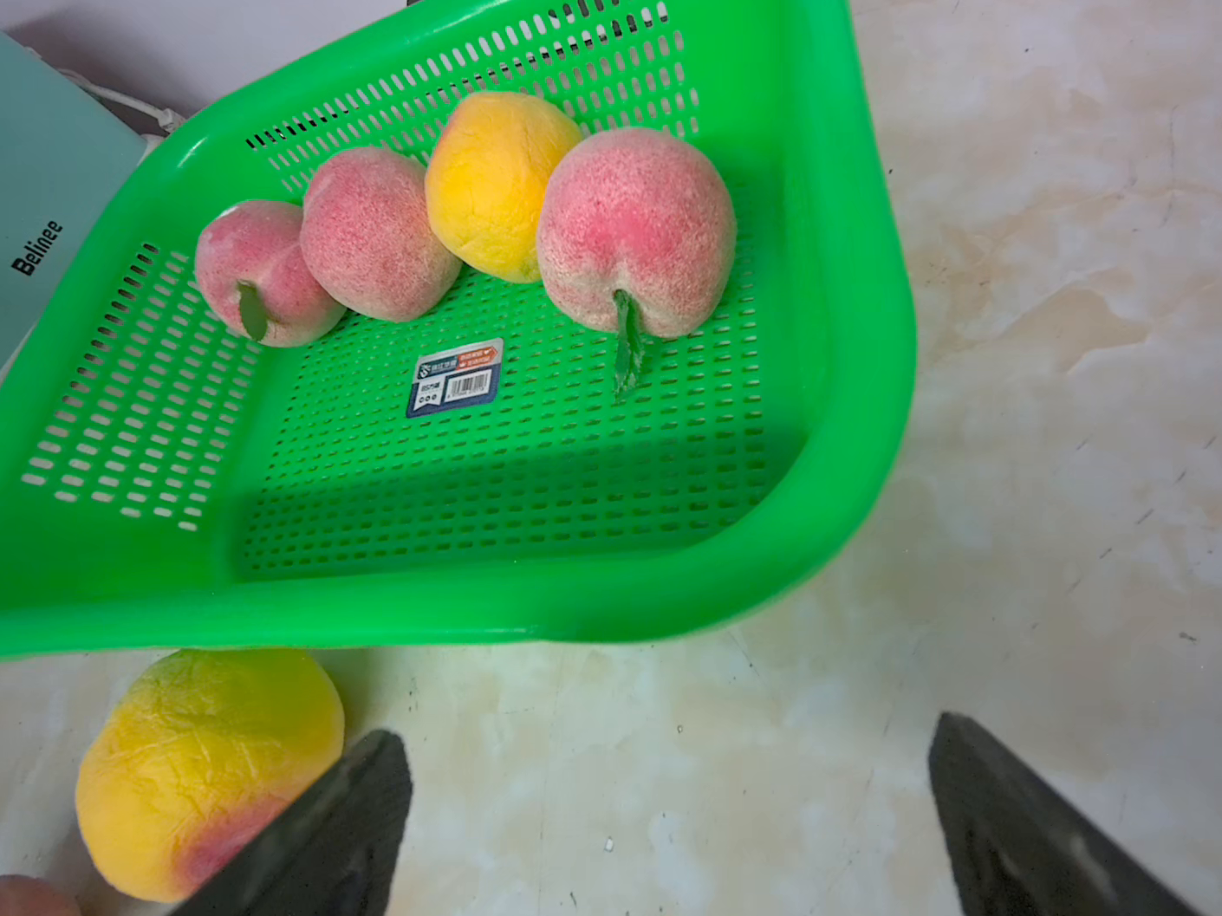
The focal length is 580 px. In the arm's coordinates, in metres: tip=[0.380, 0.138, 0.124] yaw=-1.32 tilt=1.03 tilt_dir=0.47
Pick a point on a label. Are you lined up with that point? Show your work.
Label: at (458, 376)
Going straight down, the gripper lands at: (791, 776)
Gap right in the picture: about -0.151 m
Gap up in the picture: about 0.167 m
Picture right, in the arm's axes = (cos(yaw), sin(yaw)) = (cos(-1.32), sin(-1.32)) = (0.248, -0.969)
Picture up, in the arm's axes = (-sin(yaw), cos(yaw)) = (0.969, 0.248)
Move = gap right * picture right + gap up * picture up = -0.151 * (0.248, -0.969) + 0.167 * (0.969, 0.248) = (0.124, 0.188) m
Goal = tip + move = (0.380, 0.138) + (0.124, 0.188) = (0.504, 0.326) m
Length of the move = sqrt(0.124^2 + 0.188^2) = 0.225 m
Lined up (within 0.02 m)? 0.225 >= 0.02, so no
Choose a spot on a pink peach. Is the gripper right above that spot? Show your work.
Pink peach: at (378, 257)
Going straight down, the gripper lands at: (791, 776)
Gap right in the picture: about -0.164 m
Gap up in the picture: about 0.198 m
Picture right, in the arm's axes = (cos(yaw), sin(yaw)) = (cos(-1.32), sin(-1.32)) = (0.248, -0.969)
Picture up, in the arm's axes = (-sin(yaw), cos(yaw)) = (0.969, 0.248)
Move = gap right * picture right + gap up * picture up = -0.164 * (0.248, -0.969) + 0.198 * (0.969, 0.248) = (0.151, 0.208) m
Goal = tip + move = (0.380, 0.138) + (0.151, 0.208) = (0.531, 0.346) m
Length of the move = sqrt(0.151^2 + 0.208^2) = 0.257 m
Lined up (within 0.02 m)? 0.257 >= 0.02, so no
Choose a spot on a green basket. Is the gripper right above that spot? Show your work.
Green basket: at (198, 489)
Going straight down, the gripper lands at: (791, 776)
Gap right in the picture: about -0.299 m
Gap up in the picture: about 0.123 m
Picture right, in the arm's axes = (cos(yaw), sin(yaw)) = (cos(-1.32), sin(-1.32)) = (0.248, -0.969)
Picture up, in the arm's axes = (-sin(yaw), cos(yaw)) = (0.969, 0.248)
Move = gap right * picture right + gap up * picture up = -0.299 * (0.248, -0.969) + 0.123 * (0.969, 0.248) = (0.045, 0.320) m
Goal = tip + move = (0.380, 0.138) + (0.045, 0.320) = (0.425, 0.458) m
Length of the move = sqrt(0.045^2 + 0.320^2) = 0.323 m
Lined up (within 0.02 m)? 0.323 >= 0.02, so no
